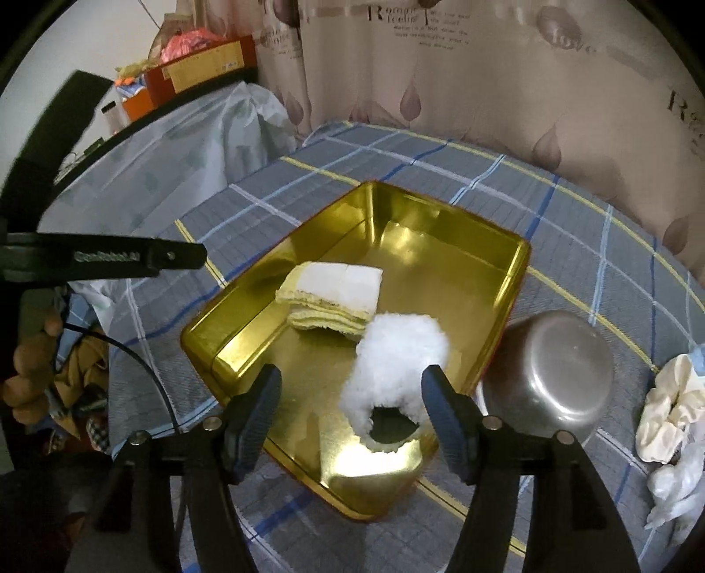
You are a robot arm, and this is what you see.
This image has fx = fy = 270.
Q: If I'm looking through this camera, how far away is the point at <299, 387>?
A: 7 inches.
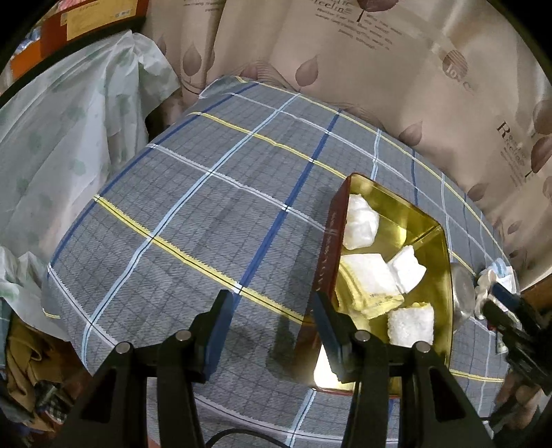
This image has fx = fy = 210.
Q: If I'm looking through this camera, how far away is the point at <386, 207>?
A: 10 inches.
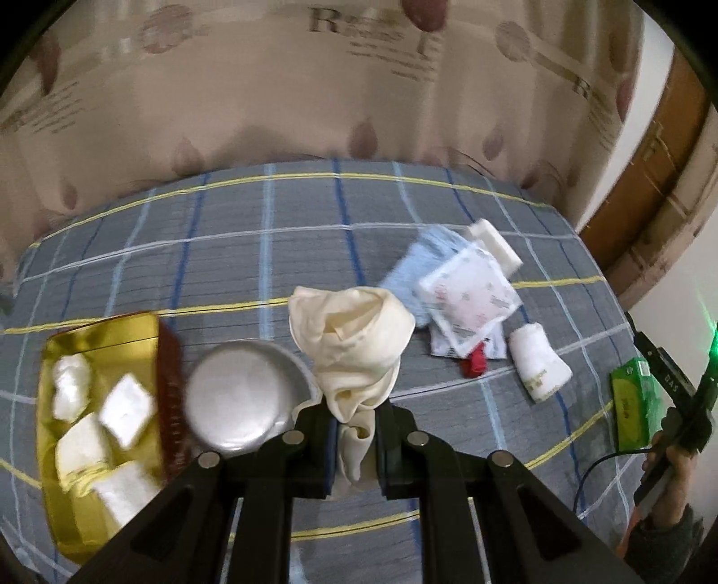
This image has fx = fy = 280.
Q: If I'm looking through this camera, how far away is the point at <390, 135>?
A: 15 inches.
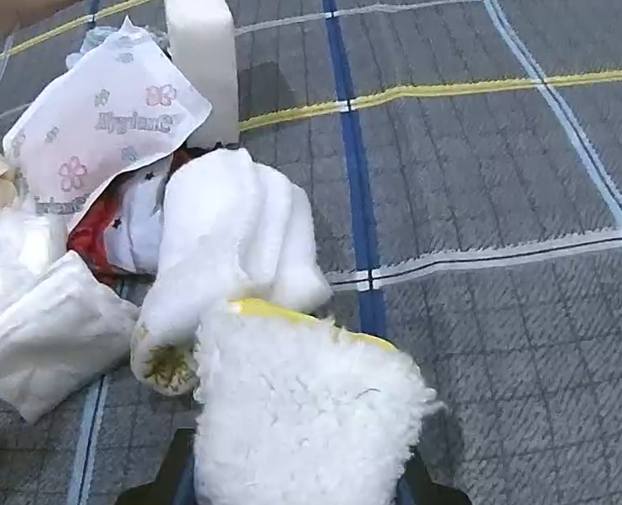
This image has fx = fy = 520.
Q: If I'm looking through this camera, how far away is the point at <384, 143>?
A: 9 inches.
